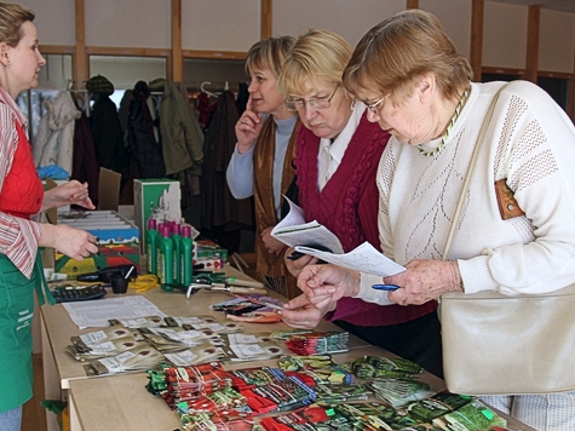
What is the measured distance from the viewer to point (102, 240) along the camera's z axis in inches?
118

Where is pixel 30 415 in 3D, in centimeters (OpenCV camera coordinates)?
(-133, 104, 347)

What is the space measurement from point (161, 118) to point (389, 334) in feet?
16.6

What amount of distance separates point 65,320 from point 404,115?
50.0 inches

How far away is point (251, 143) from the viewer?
2917mm

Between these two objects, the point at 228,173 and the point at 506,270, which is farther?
the point at 228,173

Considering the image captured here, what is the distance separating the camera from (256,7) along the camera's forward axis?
7.32 m

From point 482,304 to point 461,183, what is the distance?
10.2 inches

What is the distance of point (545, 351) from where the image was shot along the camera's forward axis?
1.32m

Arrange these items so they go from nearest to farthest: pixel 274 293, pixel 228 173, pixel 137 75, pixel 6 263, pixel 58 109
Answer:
pixel 6 263 < pixel 274 293 < pixel 228 173 < pixel 58 109 < pixel 137 75

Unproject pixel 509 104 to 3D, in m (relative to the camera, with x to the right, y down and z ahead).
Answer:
(0.43, -0.22, 1.35)

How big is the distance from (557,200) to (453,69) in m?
0.33

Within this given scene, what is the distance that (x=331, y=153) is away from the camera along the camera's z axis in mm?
2032

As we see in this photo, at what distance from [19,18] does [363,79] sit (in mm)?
972

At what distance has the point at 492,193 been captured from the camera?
53.2 inches

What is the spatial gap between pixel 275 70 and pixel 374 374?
53.1 inches

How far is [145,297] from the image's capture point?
2.45 meters

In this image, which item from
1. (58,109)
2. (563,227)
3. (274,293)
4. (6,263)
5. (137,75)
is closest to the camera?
(563,227)

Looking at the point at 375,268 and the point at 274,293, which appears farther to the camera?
the point at 274,293

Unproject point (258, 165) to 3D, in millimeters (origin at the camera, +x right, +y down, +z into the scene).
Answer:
(-123, -212, 2881)

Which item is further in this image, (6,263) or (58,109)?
(58,109)

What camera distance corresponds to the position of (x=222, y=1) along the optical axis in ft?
23.5

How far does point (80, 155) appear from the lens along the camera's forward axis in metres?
6.38
